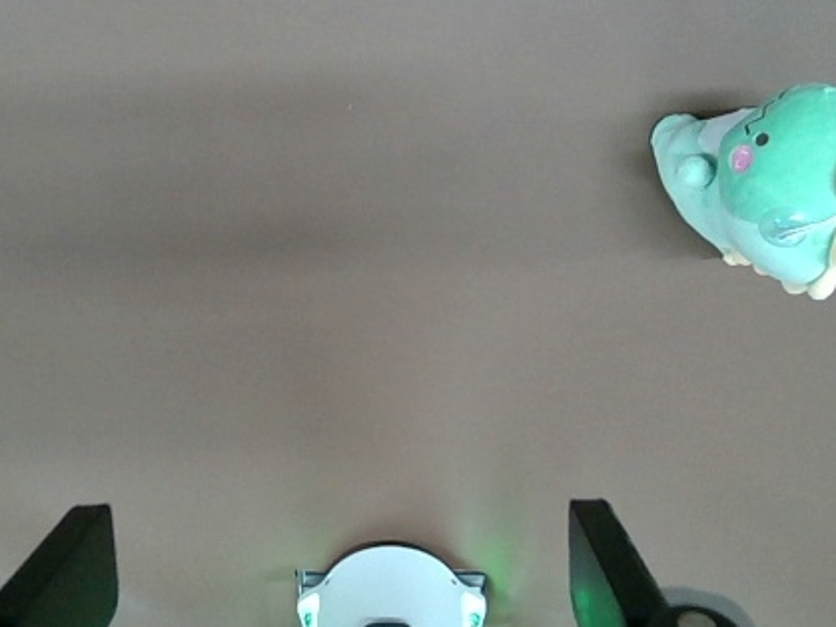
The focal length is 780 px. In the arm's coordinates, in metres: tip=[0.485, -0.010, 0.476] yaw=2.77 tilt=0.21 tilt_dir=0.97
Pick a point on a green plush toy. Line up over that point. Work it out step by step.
Green plush toy: pixel (791, 182)
Spot straight below the gripper: (402, 120)
Error right in the picture ≈ 0.233 m
Error up in the picture ≈ -0.007 m
Picture right, in the arm's axes = (cos(yaw), sin(yaw)) = (cos(2.77), sin(2.77)) = (-0.932, 0.363)
Picture up, in the arm's axes = (-sin(yaw), cos(yaw)) = (-0.363, -0.932)
Move = error right · picture right + error up · picture up = 0.233 · (-0.932, 0.363) + (-0.007) · (-0.363, -0.932) = (-0.215, 0.091) m
New position = tip + move = (0.485, -0.010) + (-0.215, 0.091) = (0.270, 0.081) m
Distance to move = √((-0.215)² + 0.091²) = 0.233 m
Already lined up (within 0.02 m)? 0.233 ≥ 0.02, so no
